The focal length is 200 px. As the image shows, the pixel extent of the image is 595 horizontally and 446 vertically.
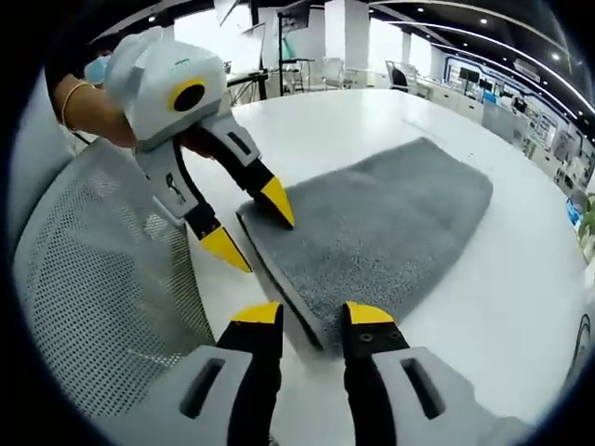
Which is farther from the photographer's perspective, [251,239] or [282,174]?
[282,174]

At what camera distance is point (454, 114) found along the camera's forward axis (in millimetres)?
658

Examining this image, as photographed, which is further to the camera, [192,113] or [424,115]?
[424,115]

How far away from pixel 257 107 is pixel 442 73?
23.570 feet

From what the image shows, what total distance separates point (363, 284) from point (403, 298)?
36 millimetres

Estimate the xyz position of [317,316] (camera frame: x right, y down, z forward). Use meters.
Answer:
(0.007, 0.070, 0.126)

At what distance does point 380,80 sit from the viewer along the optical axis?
8.628 ft

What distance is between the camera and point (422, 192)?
0.220 m

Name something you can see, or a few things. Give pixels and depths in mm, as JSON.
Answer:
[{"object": "towel", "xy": [391, 223], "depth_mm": 188}]

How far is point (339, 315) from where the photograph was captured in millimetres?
125

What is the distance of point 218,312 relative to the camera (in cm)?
14.0

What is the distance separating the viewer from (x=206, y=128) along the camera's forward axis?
0.450 ft

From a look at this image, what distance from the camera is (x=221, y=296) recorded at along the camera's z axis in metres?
0.151

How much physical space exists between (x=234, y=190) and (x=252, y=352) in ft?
0.742

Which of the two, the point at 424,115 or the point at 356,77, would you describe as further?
the point at 356,77

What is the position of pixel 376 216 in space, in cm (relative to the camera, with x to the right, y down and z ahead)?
(7.2, 0.0, 19.6)

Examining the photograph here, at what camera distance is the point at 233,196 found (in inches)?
9.62

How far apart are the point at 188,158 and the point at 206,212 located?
0.292m
